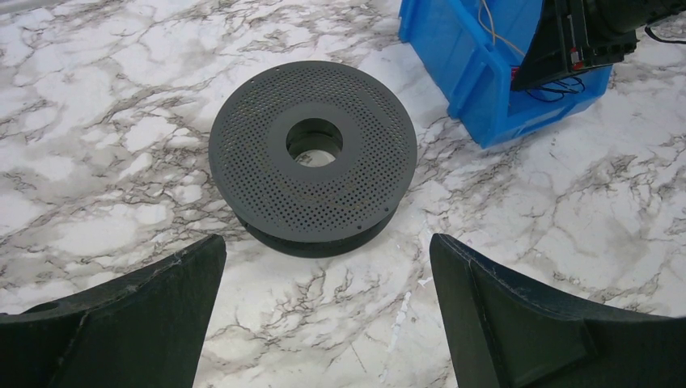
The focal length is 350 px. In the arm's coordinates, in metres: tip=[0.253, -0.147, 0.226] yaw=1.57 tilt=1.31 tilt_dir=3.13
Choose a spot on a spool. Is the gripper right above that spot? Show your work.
Spool: at (313, 149)
Spot straight below the gripper: (326, 309)
Error right in the picture ≈ -0.017 m
Error up in the picture ≈ 0.177 m
Picture right, in the arm's axes = (cos(yaw), sin(yaw)) = (cos(1.57), sin(1.57)) = (0.001, 1.000)
Picture up, in the arm's axes = (-sin(yaw), cos(yaw)) = (-1.000, 0.001)
Move = error right · picture right + error up · picture up = -0.017 · (0.001, 1.000) + 0.177 · (-1.000, 0.001) = (-0.177, -0.017) m
Target = tip + move = (0.253, -0.147) + (-0.177, -0.017) = (0.076, -0.164) m
Distance to move = √((-0.177)² + (-0.017)²) = 0.178 m
Lined up (within 0.02 m)? 0.178 ≥ 0.02, so no
